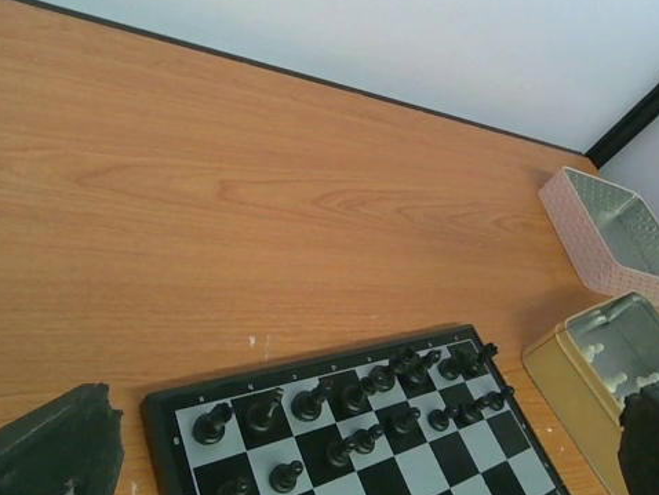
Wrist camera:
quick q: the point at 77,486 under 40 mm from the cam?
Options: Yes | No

No

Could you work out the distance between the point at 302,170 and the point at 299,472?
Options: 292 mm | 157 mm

292 mm

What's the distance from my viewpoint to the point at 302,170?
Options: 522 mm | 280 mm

522 mm

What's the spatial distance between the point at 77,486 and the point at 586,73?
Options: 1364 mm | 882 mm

882 mm

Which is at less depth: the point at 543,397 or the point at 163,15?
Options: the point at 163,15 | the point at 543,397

the point at 543,397

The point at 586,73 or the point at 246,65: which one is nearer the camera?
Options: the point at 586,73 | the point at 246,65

the point at 246,65

